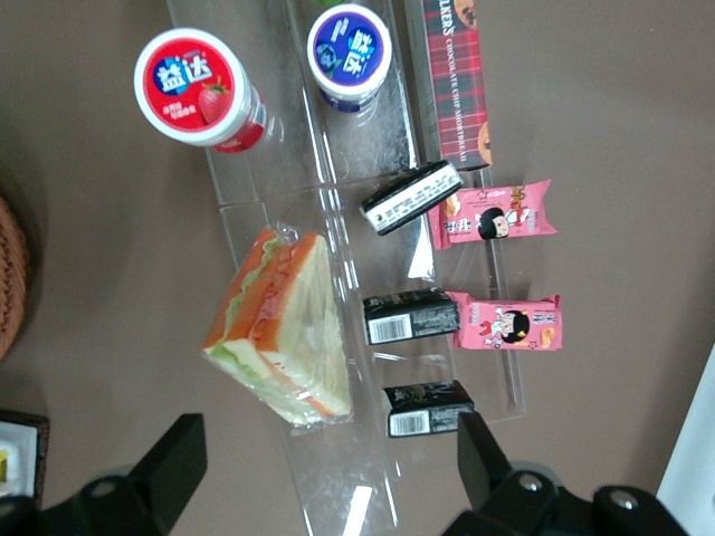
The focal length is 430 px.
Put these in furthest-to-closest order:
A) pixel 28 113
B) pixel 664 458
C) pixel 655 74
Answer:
1. pixel 664 458
2. pixel 655 74
3. pixel 28 113

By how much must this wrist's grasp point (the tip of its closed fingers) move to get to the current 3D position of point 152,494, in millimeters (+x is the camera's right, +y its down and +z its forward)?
(-42, 2, -50)

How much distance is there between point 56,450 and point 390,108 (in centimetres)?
51.5

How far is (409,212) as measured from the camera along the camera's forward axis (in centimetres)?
32.1

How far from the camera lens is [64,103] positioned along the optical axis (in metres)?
0.419

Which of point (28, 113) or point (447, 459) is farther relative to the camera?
point (447, 459)

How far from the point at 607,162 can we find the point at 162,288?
0.500 meters

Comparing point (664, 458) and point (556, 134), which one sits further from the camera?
point (664, 458)

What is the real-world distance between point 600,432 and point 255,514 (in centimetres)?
43.1

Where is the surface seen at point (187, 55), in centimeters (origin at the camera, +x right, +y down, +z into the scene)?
(-8.6, -10.5, 21.0)

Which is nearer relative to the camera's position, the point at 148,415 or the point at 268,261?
the point at 268,261

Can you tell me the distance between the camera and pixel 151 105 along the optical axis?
213mm

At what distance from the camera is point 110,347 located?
46.4 cm

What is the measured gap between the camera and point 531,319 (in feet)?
1.382

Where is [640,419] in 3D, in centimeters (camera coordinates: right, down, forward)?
(34.3, 18.6, 52.5)

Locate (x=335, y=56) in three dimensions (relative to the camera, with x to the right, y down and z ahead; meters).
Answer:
(-0.017, -0.135, 0.273)

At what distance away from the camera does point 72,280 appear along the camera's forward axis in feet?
1.471

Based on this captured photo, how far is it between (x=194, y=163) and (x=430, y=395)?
0.322 metres

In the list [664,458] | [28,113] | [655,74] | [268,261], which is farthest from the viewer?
[664,458]

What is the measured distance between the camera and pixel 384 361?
0.478m

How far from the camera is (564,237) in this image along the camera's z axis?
47.9 centimetres

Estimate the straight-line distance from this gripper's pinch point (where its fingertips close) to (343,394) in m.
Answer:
0.159

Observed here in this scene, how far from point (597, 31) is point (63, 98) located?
54.4 cm

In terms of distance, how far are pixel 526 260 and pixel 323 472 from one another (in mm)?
308

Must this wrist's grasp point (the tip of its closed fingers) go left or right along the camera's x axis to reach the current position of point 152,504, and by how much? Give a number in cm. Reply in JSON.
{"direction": "left", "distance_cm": 4.2}

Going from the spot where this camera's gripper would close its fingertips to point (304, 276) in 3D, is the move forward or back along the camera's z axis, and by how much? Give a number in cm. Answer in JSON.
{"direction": "forward", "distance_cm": 10.3}

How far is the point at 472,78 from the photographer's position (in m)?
0.336
